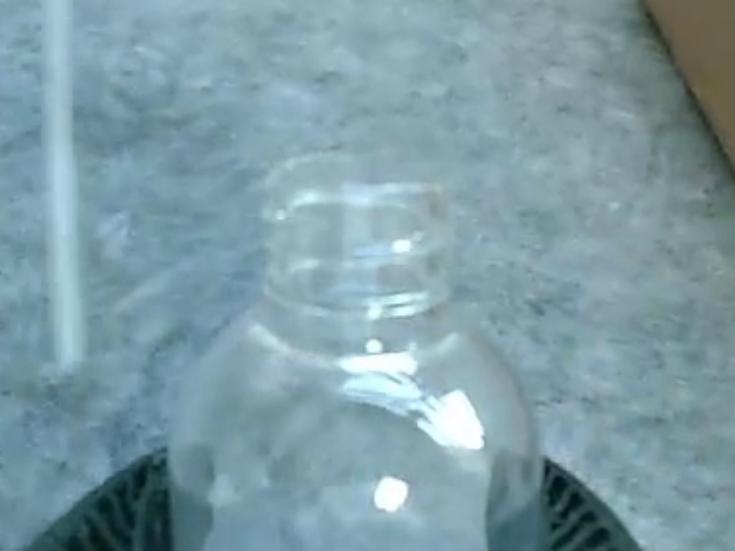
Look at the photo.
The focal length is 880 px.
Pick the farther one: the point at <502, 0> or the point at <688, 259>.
the point at <502, 0>
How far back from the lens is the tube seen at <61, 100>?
20.7 cm
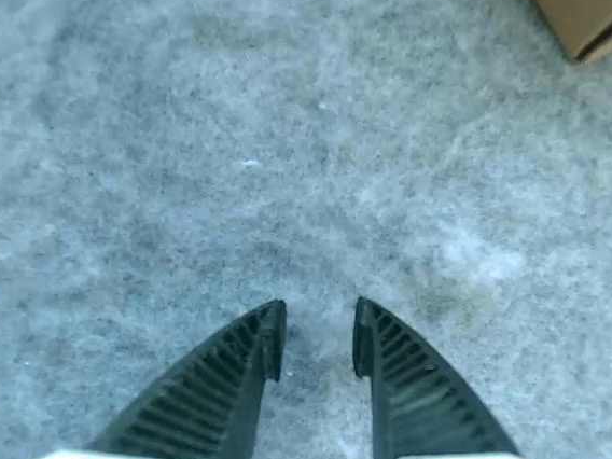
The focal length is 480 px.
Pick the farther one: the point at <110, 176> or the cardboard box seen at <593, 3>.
the point at <110, 176>
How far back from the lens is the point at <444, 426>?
8.4 cm
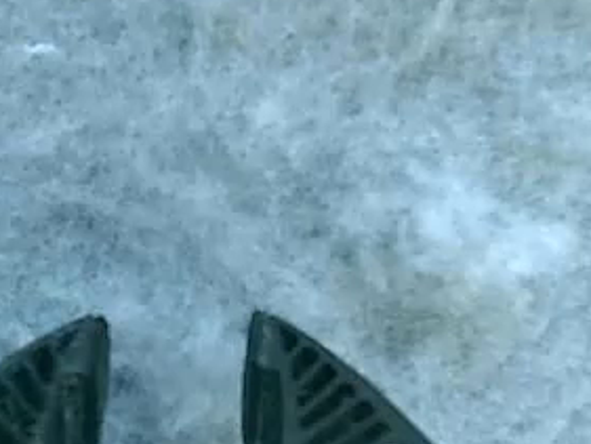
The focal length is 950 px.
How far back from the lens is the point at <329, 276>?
14.2 cm
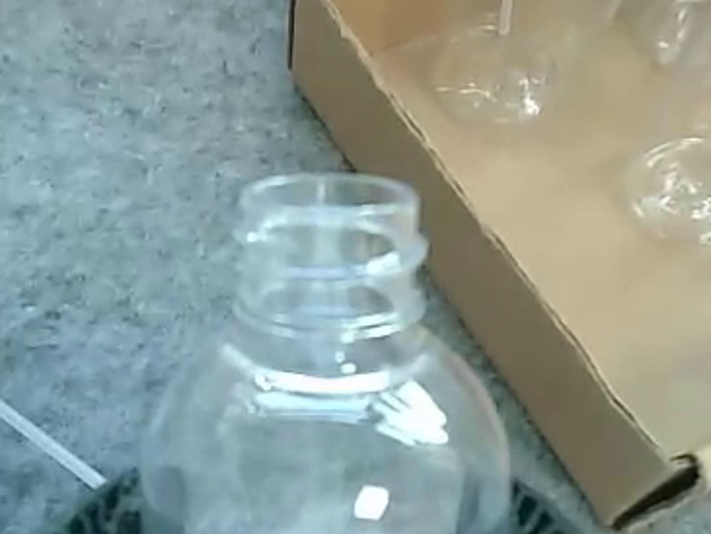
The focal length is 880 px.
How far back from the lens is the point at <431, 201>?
20.0 cm
